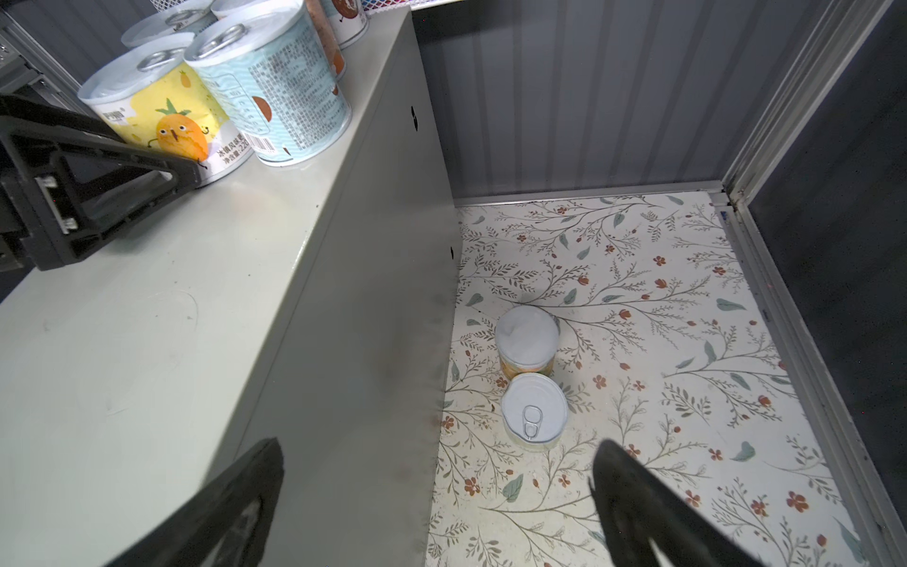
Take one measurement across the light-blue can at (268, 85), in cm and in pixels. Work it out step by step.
Real span ≈ 6.9 cm
Edges: (229, 116), (321, 46)
Span in pixels = √((321 − 229)² + (116 − 46)²) = 116 px
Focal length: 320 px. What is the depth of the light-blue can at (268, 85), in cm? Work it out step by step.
Distance from the camera = focal length × real span / span in pixels = 320 × 6.9 / 116 = 19.0 cm
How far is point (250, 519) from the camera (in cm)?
8.1
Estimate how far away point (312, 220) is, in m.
0.176
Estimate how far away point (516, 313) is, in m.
0.408
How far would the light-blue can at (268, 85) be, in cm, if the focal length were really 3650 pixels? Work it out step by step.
Distance from the camera = focal length × real span / span in pixels = 3650 × 6.9 / 116 = 217.1 cm
